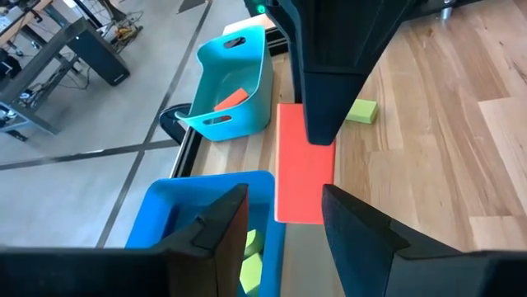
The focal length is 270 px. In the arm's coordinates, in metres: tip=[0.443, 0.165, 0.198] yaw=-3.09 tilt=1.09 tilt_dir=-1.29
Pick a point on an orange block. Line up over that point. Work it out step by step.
Orange block: pixel (305, 159)
Spot straight below the gripper: (363, 296)
Gap right in the image ≈ 0.005 m, ignoring height (the point only appears left of the landing spot because of the viewpoint)
Gap up in the image ≈ 0.026 m
Image right, in the arm's axes = (cos(yaw), sin(yaw)) = (cos(-3.09), sin(-3.09)) = (-0.999, -0.052)
Image up, in the arm's axes = (-sin(yaw), cos(yaw)) = (0.052, -0.999)
Move = gap right × image right + gap up × image up = 0.005 × (-0.999, -0.052) + 0.026 × (0.052, -0.999) = (-0.004, -0.026) m
New position = tip + move = (0.443, 0.165) + (-0.004, -0.026) = (0.439, 0.139) m
Distance to move = √((-0.004)² + (-0.026)²) = 0.026 m
Already lined up (within 0.02 m)? 0.026 ≥ 0.02, so no
